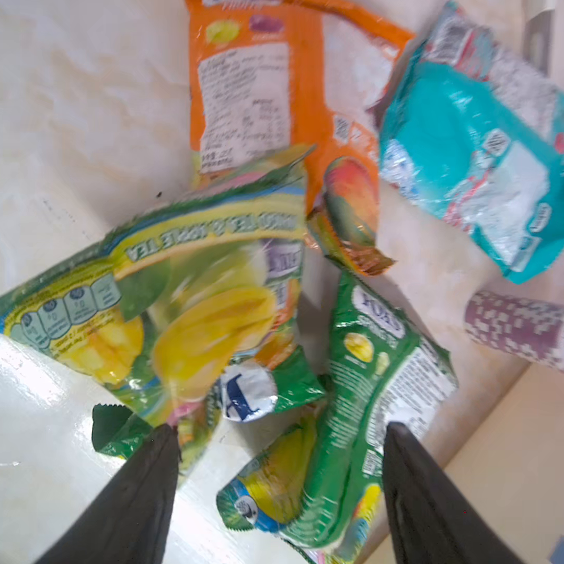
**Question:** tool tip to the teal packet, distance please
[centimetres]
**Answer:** 21.2 centimetres.

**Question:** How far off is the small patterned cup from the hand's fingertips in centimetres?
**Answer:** 20.7 centimetres.

